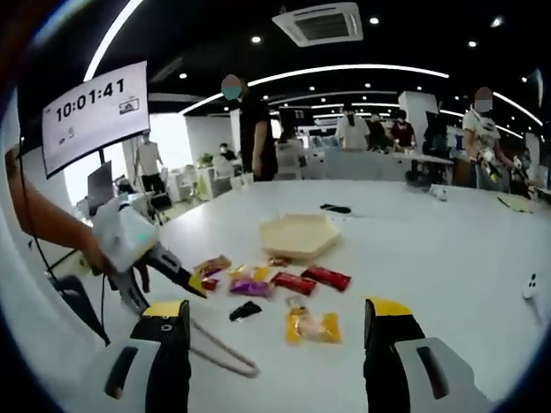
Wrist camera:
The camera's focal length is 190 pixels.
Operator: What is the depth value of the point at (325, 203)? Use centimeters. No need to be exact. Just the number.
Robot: 73
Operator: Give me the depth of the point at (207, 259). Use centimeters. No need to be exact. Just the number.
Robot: 44
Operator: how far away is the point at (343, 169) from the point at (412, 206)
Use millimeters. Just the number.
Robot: 606
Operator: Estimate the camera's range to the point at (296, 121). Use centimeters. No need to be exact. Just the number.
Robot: 284
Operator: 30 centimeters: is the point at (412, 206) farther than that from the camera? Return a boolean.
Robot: true
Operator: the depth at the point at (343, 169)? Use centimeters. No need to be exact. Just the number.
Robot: 113
